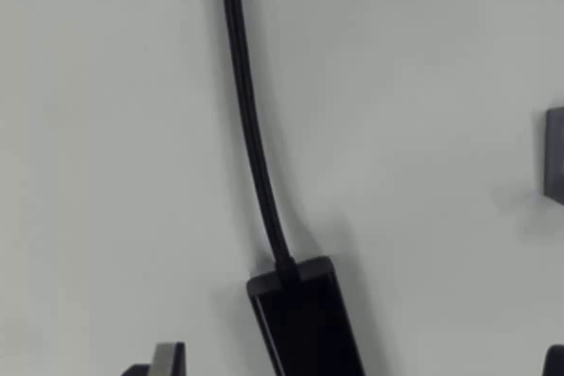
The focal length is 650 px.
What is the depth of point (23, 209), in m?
0.199
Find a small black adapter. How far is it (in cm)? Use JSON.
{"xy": [294, 295], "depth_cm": 19.6}
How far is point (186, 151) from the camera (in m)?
0.194
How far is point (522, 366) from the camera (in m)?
0.221
